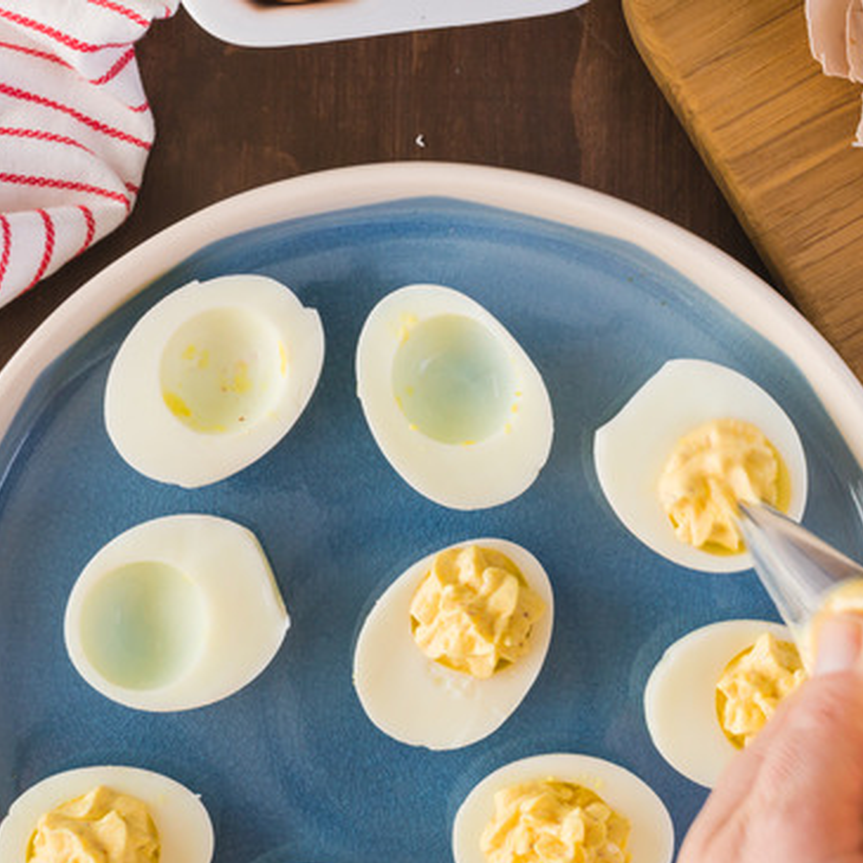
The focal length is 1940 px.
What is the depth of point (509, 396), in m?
0.50
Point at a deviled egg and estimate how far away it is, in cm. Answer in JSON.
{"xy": [176, 613], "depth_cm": 50.1}
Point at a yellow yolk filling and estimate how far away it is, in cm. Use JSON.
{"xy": [556, 849], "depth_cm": 47.7}
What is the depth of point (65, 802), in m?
0.49
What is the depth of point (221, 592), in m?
0.49
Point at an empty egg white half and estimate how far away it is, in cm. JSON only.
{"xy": [452, 398], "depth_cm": 49.8}
